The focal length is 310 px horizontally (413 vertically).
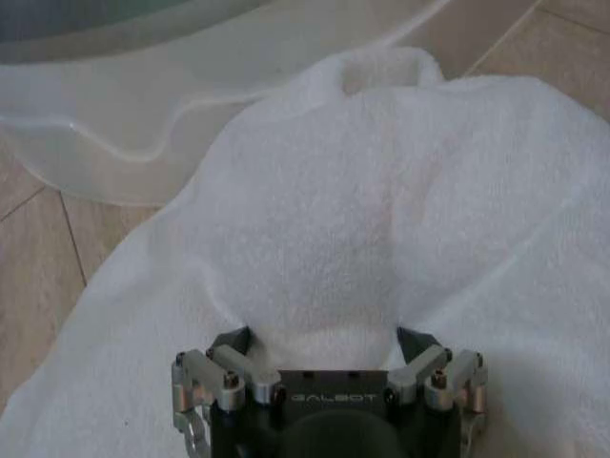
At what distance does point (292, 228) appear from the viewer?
19.8 cm

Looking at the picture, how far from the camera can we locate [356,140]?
19.4 cm

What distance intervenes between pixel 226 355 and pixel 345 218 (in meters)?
0.091

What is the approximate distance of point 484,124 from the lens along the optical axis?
0.182m

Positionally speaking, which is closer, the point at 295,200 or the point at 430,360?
the point at 430,360

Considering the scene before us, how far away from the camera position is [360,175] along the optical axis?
7.53 inches

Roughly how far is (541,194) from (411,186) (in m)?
0.066

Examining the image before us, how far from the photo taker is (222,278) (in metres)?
0.223

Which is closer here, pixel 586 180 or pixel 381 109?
pixel 586 180

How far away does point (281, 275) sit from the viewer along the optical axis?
19.9 centimetres

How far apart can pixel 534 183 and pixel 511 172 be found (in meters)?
0.012

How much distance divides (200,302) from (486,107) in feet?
0.691

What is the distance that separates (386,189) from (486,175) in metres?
0.055

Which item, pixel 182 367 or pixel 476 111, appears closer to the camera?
pixel 182 367

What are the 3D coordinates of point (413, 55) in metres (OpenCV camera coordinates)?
(0.091, -0.117, 0.270)

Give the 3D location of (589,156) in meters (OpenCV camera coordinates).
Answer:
(0.138, -0.029, 0.151)

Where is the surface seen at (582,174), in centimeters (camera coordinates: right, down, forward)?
(13.5, -2.2, 15.2)

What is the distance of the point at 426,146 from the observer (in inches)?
7.46

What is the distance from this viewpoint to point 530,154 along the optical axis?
0.546 ft

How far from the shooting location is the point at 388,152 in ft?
0.634
